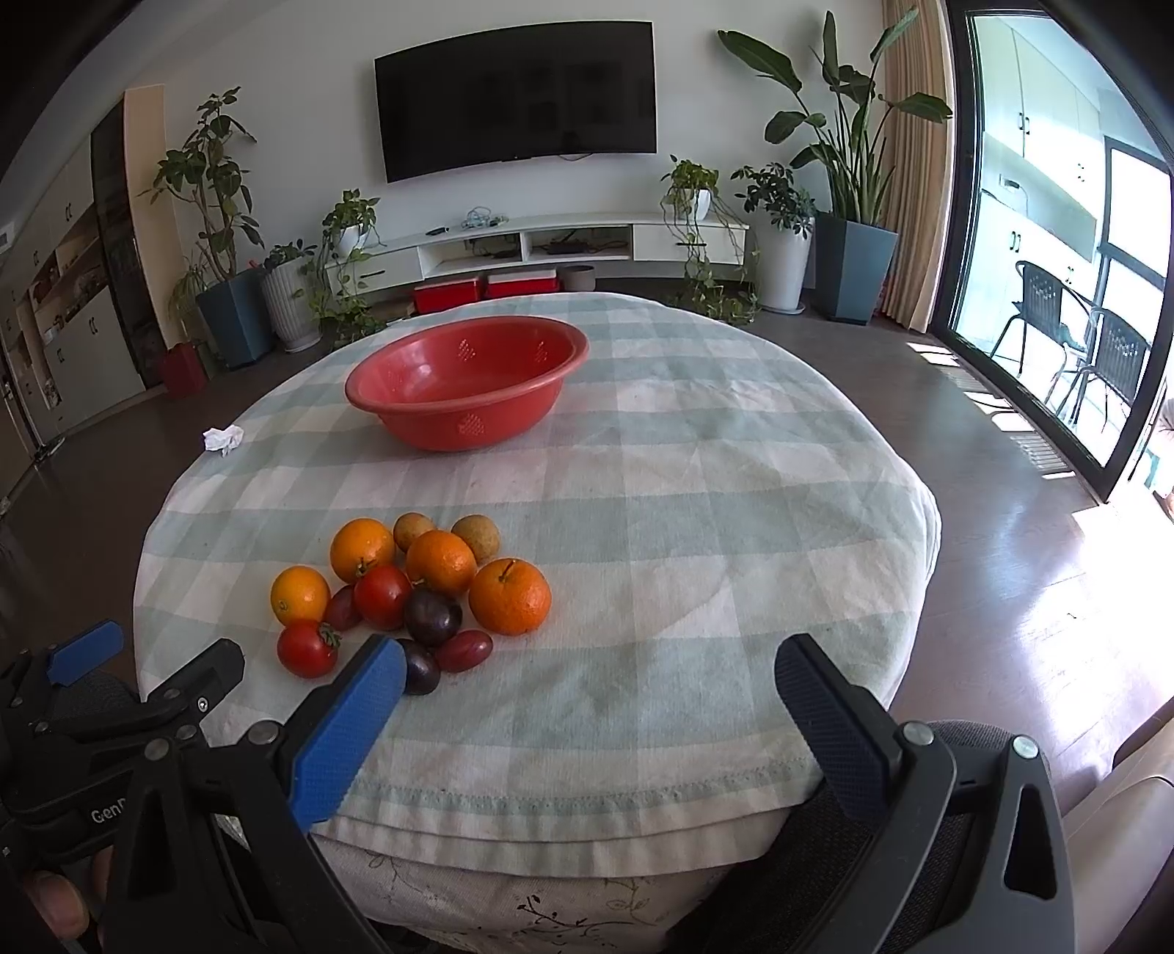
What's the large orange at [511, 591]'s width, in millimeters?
38
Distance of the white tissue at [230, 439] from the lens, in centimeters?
36.5
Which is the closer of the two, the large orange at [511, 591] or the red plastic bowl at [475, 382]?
large orange
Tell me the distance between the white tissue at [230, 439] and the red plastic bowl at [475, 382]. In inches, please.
11.1
